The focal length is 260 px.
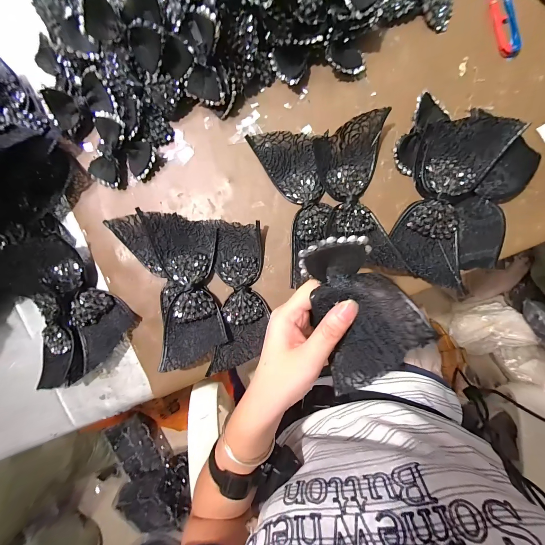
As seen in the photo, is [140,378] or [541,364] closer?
[140,378]

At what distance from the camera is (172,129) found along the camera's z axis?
0.368 meters

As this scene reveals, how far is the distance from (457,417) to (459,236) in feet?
0.876

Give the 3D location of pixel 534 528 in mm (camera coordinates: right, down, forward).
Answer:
(184, 180, 181)

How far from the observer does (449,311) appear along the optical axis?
1.010 meters

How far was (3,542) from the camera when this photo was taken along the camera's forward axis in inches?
33.33

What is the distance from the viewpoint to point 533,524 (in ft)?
0.602

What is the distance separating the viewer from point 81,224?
38.4 cm

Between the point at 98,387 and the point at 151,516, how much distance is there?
3.232 ft

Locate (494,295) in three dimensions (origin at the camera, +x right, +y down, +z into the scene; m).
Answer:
(0.824, 0.087, 0.954)

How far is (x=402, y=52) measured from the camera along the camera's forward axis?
345 millimetres

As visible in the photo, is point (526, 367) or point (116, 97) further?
point (526, 367)

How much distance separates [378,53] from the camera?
1.137ft

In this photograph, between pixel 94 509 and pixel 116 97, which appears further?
pixel 94 509

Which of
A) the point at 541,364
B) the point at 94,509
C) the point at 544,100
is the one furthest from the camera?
the point at 94,509

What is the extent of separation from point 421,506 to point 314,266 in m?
0.210

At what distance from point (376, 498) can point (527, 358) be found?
107.5cm

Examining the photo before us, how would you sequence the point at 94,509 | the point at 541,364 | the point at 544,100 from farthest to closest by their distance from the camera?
the point at 94,509, the point at 541,364, the point at 544,100

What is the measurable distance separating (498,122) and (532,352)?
0.997 m

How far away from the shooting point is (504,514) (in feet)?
0.621

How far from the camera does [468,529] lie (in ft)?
0.605

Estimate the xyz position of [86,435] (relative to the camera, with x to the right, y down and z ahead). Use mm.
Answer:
(-734, 643, 1014)

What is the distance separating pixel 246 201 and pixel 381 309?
241mm
